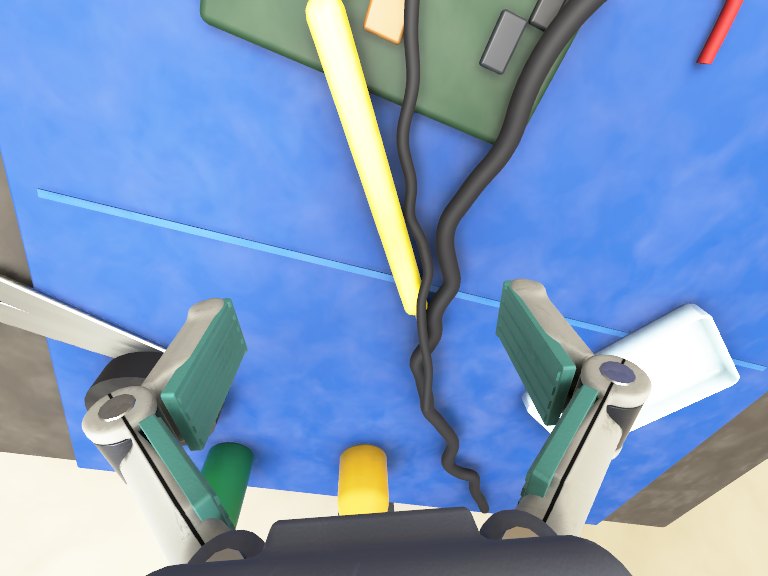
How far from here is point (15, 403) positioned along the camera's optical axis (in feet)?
1.21

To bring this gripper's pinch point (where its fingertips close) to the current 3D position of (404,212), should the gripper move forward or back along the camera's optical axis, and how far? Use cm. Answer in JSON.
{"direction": "forward", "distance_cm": 11.8}

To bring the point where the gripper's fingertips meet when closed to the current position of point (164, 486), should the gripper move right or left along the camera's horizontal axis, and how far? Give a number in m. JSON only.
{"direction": "left", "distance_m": 0.038}

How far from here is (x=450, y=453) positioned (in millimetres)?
402

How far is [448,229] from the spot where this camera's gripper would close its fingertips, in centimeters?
14.0

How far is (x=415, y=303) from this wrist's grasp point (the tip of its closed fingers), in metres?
0.16

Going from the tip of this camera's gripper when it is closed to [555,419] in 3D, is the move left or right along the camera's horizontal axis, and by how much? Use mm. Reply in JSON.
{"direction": "right", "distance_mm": 54}

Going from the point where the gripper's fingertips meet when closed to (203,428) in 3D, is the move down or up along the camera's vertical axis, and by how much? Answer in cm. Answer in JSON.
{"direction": "down", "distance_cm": 3.1}

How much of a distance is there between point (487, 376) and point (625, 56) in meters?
0.28

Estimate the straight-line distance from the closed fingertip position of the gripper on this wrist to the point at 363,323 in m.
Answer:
0.19

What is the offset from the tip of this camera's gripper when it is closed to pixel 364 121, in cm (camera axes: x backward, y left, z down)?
(-7.0, 0.6, -10.5)

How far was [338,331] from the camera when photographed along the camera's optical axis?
32.9 centimetres

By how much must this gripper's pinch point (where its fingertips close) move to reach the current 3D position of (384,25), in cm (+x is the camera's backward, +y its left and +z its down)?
(-5.9, -0.5, -15.1)

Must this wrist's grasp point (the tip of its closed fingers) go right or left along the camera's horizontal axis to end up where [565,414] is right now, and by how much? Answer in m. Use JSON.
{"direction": "right", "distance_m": 0.046}

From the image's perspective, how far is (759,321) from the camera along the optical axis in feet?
1.14

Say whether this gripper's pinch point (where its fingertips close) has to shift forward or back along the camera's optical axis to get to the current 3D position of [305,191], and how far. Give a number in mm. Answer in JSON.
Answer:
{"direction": "forward", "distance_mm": 121}

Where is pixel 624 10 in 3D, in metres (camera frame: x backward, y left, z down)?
(-0.208, -0.138, -0.159)

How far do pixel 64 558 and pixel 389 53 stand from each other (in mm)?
1521

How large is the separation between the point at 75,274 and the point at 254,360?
155 mm

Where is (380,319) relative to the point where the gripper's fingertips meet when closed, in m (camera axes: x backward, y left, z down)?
(-0.188, -0.002, 0.018)
